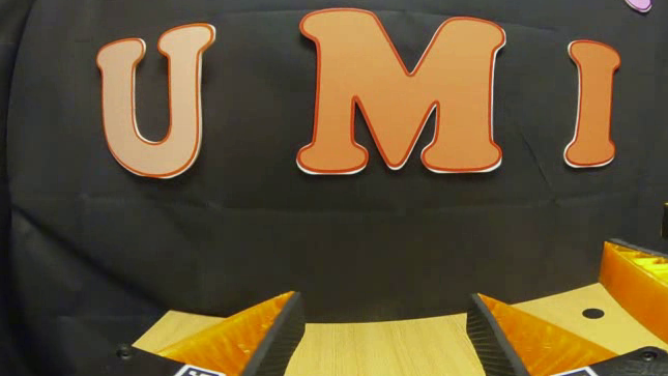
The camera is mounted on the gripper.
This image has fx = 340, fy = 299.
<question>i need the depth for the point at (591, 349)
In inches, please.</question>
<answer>2.8 inches</answer>
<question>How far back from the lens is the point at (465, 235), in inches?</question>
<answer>24.3 inches</answer>
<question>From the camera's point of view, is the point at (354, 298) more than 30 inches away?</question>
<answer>Nope</answer>
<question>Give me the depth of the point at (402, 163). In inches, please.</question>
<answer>22.0 inches</answer>
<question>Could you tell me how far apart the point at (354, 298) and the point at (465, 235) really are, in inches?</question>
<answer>10.8 inches</answer>
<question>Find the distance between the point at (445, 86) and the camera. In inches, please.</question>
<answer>20.3 inches</answer>
